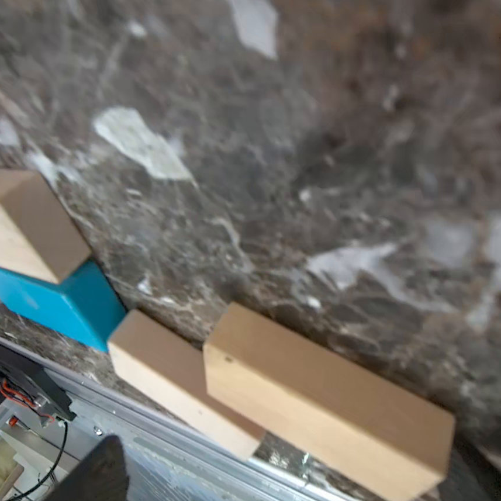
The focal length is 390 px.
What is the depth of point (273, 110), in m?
0.062
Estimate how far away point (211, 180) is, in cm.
7.8
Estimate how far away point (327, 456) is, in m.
0.101
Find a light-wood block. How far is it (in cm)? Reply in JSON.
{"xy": [337, 410], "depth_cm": 8.8}
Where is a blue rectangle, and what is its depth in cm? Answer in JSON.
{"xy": [79, 308], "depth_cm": 12.5}
